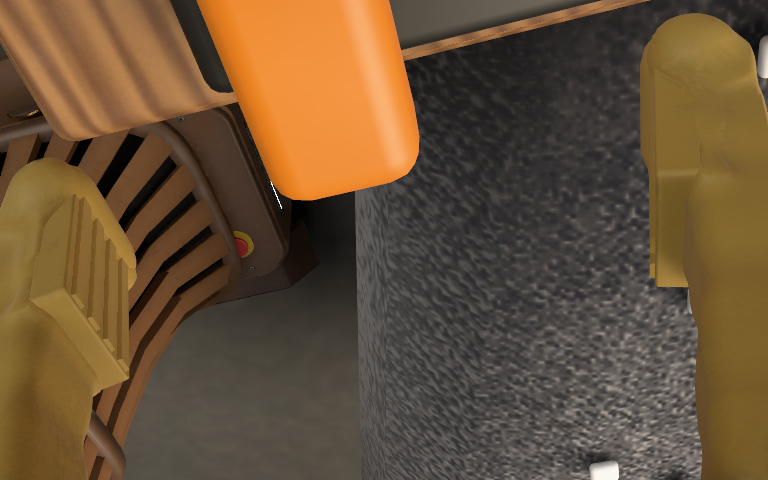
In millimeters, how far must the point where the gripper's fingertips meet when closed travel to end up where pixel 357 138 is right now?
74

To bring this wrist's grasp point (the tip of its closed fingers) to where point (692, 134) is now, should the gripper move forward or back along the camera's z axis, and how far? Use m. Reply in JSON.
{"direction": "back", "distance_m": 0.037}

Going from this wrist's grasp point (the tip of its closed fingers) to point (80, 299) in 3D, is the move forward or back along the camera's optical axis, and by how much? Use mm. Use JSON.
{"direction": "back", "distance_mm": 28}

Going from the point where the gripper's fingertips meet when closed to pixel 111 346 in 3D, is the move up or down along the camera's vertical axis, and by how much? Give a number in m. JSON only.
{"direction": "down", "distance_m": 0.034}

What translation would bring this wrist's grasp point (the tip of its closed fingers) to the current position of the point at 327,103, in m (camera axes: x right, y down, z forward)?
(-0.012, -0.022, 0.065)

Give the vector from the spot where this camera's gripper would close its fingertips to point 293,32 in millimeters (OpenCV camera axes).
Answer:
(-20, -38, 52)

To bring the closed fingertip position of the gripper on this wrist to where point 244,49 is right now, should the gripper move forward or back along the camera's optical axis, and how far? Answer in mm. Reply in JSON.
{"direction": "forward", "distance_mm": 55}

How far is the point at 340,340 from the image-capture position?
1.397 meters

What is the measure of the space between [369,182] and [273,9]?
6.0cm

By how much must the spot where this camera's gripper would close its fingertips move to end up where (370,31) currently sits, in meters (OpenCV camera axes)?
(0.000, -0.039, 0.055)

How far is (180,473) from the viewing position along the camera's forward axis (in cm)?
164.4

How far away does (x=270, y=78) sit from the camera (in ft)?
0.638

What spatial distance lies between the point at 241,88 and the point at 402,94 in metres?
0.046

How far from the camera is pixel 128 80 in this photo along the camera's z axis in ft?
0.982

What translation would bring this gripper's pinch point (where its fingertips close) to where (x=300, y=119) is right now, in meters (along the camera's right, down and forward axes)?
(-0.020, -0.018, 0.068)

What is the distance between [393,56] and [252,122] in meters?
0.045

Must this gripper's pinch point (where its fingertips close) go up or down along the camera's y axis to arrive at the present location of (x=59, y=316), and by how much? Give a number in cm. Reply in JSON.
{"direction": "down", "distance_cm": 2.8}

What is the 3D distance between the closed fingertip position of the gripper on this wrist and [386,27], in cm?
7.2

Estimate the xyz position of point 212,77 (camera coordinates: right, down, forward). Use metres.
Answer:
(-0.061, -0.058, 0.253)

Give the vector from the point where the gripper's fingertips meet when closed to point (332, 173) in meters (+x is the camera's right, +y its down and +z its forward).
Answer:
(-0.012, -0.004, 0.080)
